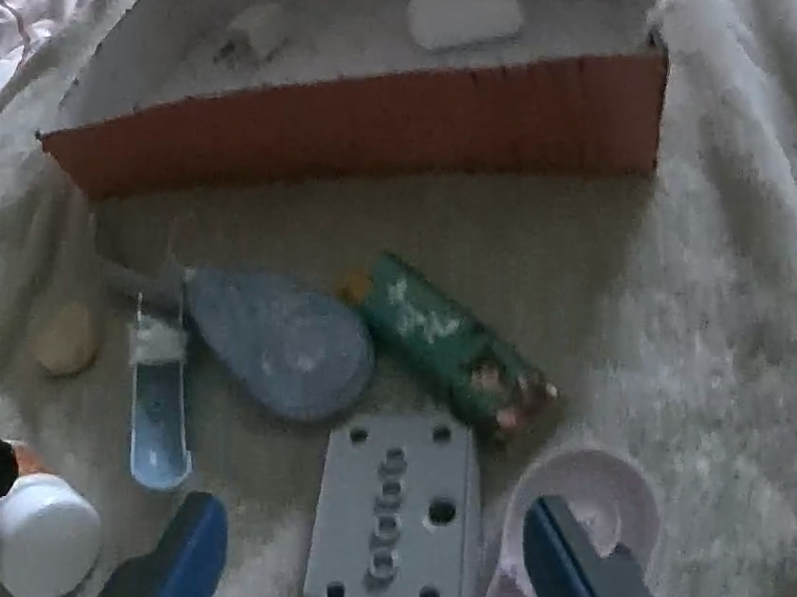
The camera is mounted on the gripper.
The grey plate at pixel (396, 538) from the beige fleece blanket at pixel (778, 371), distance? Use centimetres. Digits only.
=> 11.6
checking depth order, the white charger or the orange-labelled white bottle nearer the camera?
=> orange-labelled white bottle
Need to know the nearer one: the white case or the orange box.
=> orange box
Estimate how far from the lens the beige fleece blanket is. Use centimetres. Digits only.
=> 13.5
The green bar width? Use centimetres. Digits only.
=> 2.6
